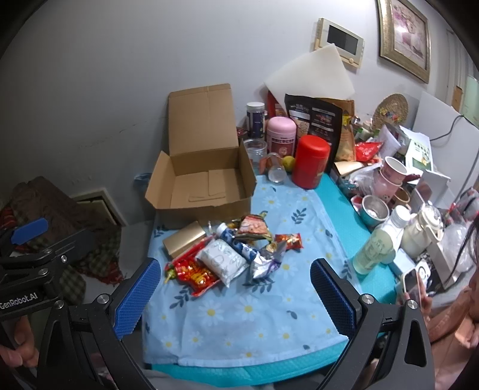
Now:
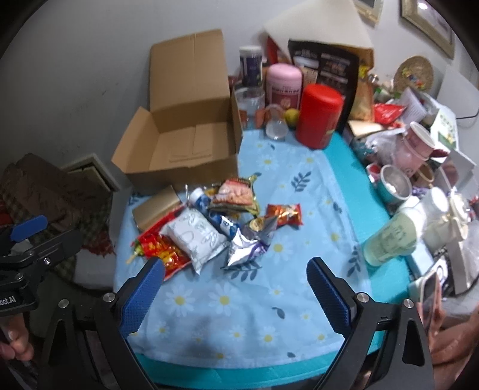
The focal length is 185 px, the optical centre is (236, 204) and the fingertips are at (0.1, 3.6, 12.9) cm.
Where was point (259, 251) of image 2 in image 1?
[274, 267]
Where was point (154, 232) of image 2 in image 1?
[187, 258]
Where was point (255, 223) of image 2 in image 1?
[270, 247]
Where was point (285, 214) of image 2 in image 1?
[290, 240]
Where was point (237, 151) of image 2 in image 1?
[252, 193]
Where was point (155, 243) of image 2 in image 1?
[187, 267]
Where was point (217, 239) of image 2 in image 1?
[240, 261]
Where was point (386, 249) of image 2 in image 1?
[370, 257]
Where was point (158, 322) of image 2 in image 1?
[192, 332]
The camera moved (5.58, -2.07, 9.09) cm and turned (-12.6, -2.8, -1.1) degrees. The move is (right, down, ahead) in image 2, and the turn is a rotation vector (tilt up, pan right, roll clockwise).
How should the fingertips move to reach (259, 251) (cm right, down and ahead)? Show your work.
Same point in image 1: (274, 267)
Lens distortion: too large to triangulate
Depth ≈ 26.4 cm
Right of the camera ≈ 3.4 cm
Down from the camera ≈ 6.8 cm
Offset = (right, down, depth) − fingertips = (3.4, 6.8, 26.4) − (0.1, 3.6, 12.9) = (3.3, 3.2, 13.5) cm
If I closed now, would that point be between the fingertips? no
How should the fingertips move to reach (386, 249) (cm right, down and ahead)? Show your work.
Same point in image 1: (370, 257)
Lens distortion: too large to triangulate
Depth ≈ 21.5 cm
Right of the camera ≈ 24.1 cm
Down from the camera ≈ 7.1 cm
Offset = (right, down, depth) − fingertips = (24.1, 7.1, 21.5) − (0.1, 3.6, 12.9) = (24.0, 3.5, 8.6) cm
If I closed now, would that point be between the fingertips? no
